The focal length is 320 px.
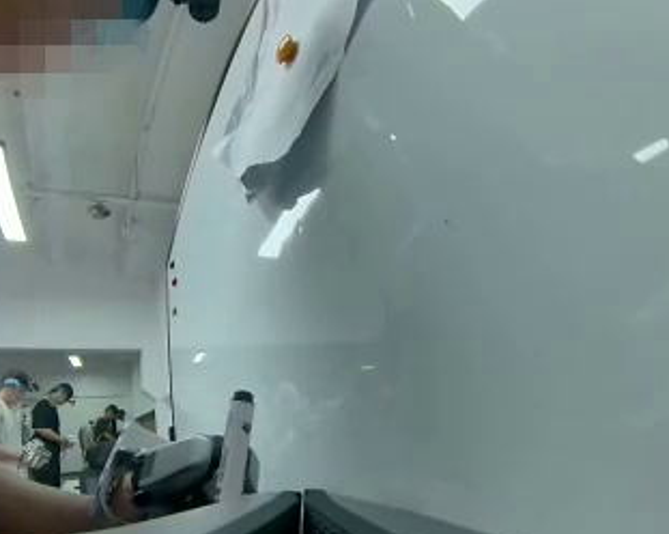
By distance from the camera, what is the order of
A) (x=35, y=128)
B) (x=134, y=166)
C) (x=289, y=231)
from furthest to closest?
(x=134, y=166)
(x=35, y=128)
(x=289, y=231)

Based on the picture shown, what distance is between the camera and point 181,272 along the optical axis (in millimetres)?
754

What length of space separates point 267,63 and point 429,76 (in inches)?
10.07

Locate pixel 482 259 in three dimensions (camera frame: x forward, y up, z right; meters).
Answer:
(0.124, 0.004, 0.058)

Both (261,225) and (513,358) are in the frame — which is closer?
(513,358)

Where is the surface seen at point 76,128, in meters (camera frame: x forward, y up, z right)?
(1.707, 0.958, -1.588)

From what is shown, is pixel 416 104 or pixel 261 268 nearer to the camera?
pixel 416 104

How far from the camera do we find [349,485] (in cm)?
16.9

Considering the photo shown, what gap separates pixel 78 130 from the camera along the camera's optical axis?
173.0 cm

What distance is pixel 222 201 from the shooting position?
457mm

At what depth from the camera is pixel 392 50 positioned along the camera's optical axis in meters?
0.181

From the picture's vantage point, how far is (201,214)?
0.592 m

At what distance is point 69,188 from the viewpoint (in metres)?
2.065

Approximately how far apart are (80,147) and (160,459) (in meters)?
2.476

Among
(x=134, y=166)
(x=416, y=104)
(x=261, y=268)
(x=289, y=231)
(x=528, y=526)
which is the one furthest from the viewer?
(x=134, y=166)

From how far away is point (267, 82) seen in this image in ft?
1.095

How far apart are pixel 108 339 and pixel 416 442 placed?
375.3 centimetres

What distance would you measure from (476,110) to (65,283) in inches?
151.68

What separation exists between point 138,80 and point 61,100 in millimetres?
499

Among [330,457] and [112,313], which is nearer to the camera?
[330,457]

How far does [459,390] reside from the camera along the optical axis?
0.123 metres

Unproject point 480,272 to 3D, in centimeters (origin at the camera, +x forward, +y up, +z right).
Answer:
(12.4, -0.1, 5.7)

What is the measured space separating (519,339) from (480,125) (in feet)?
0.286
